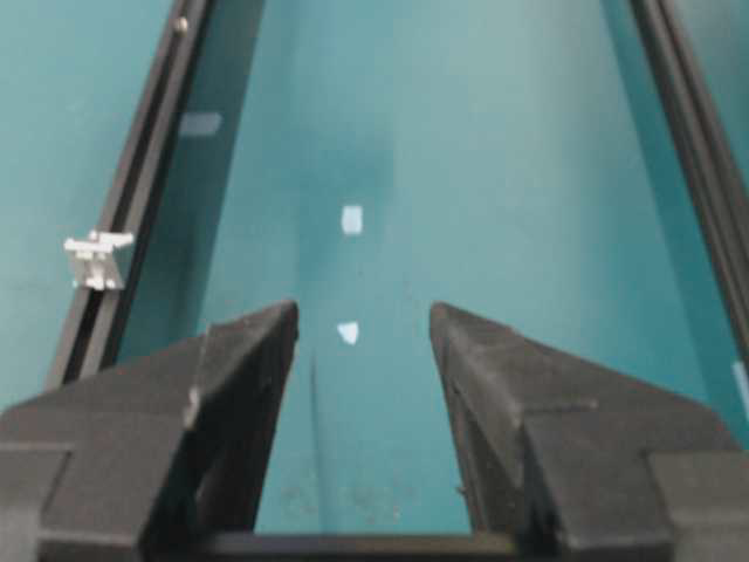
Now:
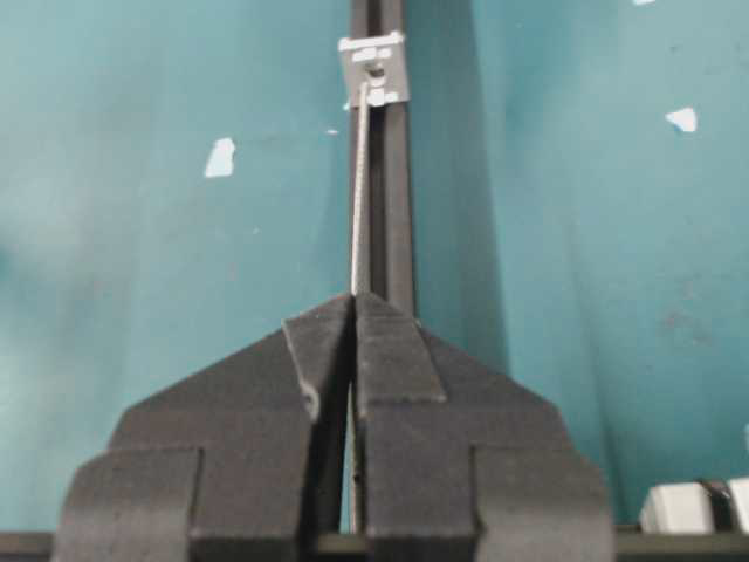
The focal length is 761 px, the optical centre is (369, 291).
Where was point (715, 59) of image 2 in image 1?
[387, 287]
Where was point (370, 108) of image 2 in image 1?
[91, 290]
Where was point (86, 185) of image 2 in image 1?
out of view
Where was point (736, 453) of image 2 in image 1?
out of view
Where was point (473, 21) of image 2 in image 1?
[218, 218]
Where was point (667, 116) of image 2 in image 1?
[339, 327]
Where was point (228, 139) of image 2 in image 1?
out of view
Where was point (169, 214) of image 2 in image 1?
out of view
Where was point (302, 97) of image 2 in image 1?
[63, 255]
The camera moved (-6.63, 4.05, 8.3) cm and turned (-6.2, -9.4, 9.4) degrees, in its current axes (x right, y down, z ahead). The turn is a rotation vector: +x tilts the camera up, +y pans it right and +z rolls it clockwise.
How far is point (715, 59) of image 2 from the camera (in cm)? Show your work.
In image 1: (387, 287)
Lens distortion: small
With the camera's turn undone = (387, 287) rotated by (6.2, 9.4, -9.4) degrees = (506, 190)
Disparity in x = 506 - 715 = -209 px
Pixels from centre = 506 - 369 = 137 px
Depth = (focal length * move right - pixels from centre * move ahead) / disparity = (761 * (-6.63) - 137 * 8.3) / (-209) = (-5045.43 - 1137.1) / (-209) = -6182.53 / (-209) = 29.6 cm
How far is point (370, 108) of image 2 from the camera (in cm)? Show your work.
In image 1: (91, 290)
Lens distortion: small
With the camera's turn undone = (91, 290) rotated by (6.2, 9.4, -9.4) degrees = (221, 243)
Disparity in x = 221 - 370 = -149 px
Pixels from centre = 221 - 369 = -148 px
Depth = (focal length * move right - pixels from centre * move ahead) / disparity = (761 * (-6.63) - (-148) * 8.3) / (-149) = (-5045.43 - (-1228.4)) / (-149) = -3817.03 / (-149) = 25.6 cm
